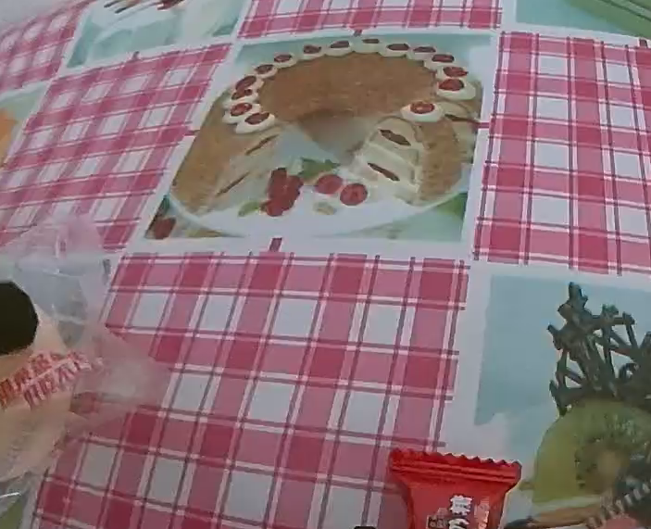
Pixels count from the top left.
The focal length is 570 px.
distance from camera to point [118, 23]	0.30 m
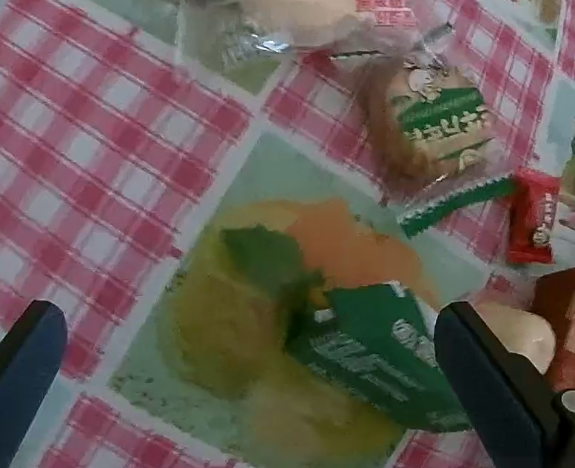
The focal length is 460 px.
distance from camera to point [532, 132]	0.20 m
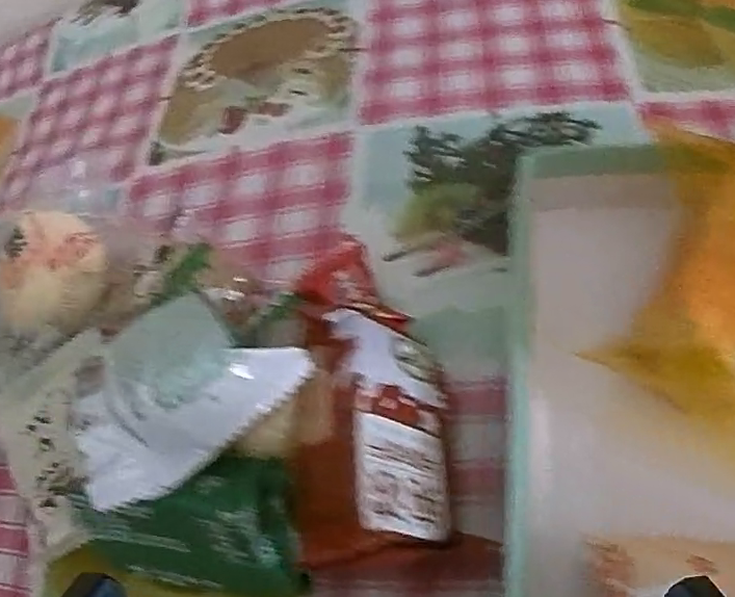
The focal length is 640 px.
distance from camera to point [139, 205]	0.30 m
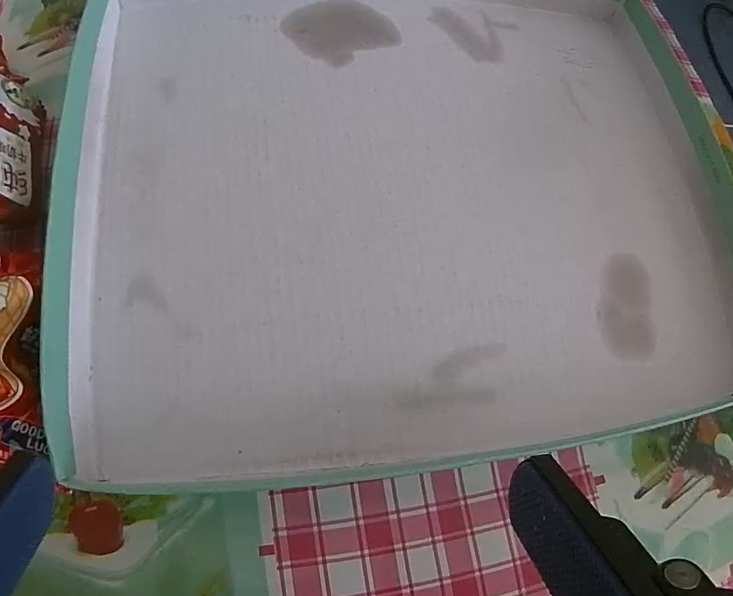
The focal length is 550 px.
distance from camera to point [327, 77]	0.23 m
